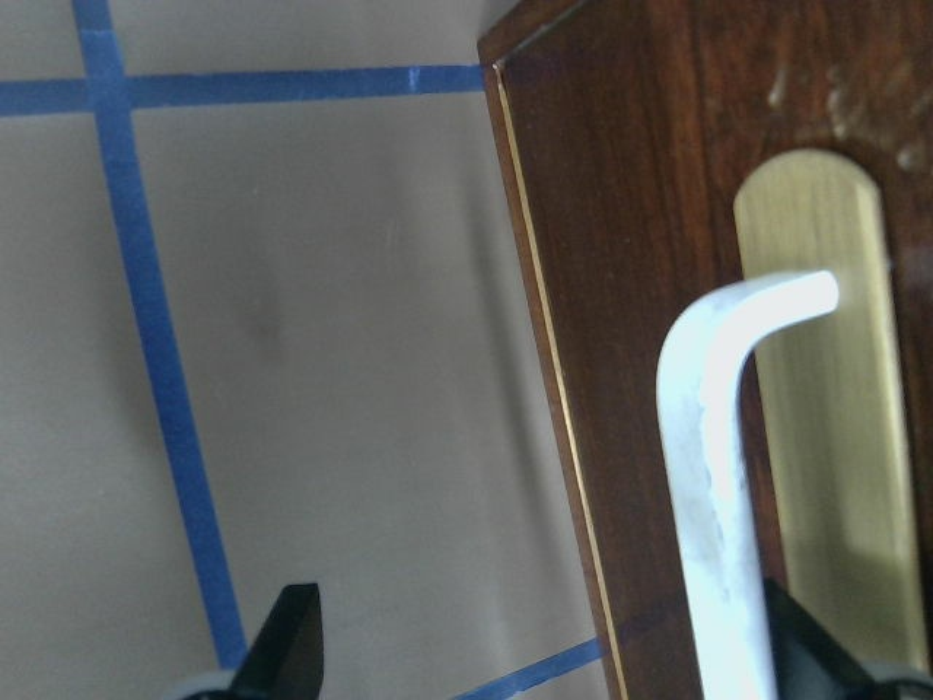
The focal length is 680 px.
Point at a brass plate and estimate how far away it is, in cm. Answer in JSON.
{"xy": [808, 210], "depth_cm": 12.7}
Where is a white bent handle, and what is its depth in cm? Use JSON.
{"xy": [710, 341], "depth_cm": 11.9}
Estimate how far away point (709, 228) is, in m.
0.167
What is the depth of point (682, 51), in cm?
16.1
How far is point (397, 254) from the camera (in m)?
0.250
